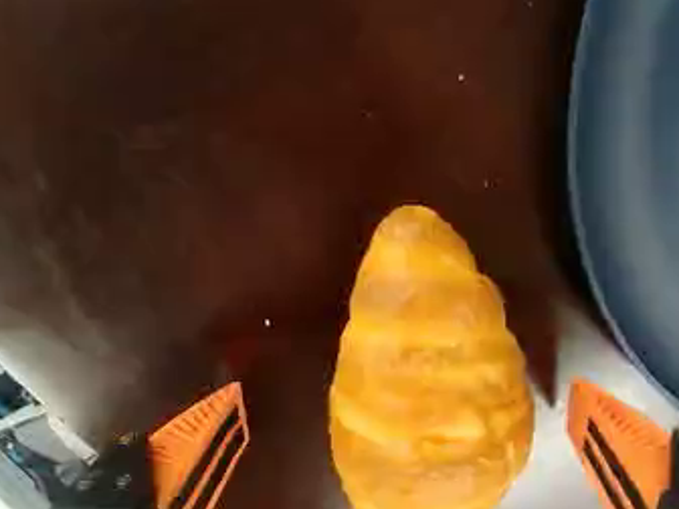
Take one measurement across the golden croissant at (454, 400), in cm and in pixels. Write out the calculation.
Actual size ≈ 6.4 cm
Edge pixels: (330, 400), (530, 400)
Apparent size = 530 - 330 = 200 px
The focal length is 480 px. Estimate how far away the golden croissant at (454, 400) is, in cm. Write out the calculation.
Distance = focal length · actual size / apparent size = 480 · 6.4 / 200 = 15.4 cm
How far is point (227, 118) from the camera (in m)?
0.15
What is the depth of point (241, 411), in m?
0.18
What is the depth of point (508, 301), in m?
0.18
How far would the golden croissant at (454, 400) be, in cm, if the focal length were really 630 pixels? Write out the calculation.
Distance = focal length · actual size / apparent size = 630 · 6.4 / 200 = 20.2 cm
